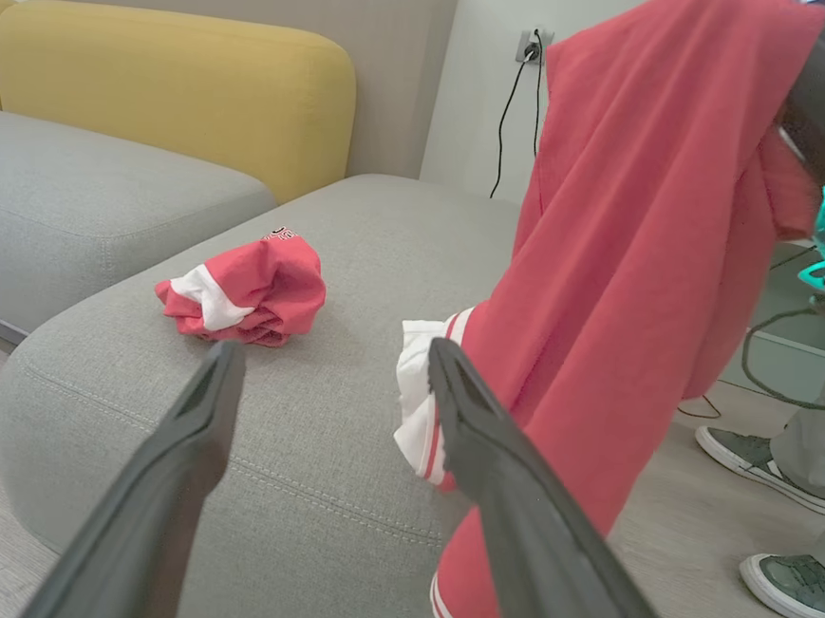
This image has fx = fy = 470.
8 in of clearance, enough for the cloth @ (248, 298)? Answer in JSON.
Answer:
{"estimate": true}
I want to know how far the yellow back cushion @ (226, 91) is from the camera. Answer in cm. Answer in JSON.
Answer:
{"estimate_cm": 116.5}
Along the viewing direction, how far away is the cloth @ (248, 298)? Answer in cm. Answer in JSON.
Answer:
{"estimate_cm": 43.5}
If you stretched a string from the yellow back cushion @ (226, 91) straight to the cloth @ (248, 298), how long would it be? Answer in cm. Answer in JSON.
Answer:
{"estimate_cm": 91.9}
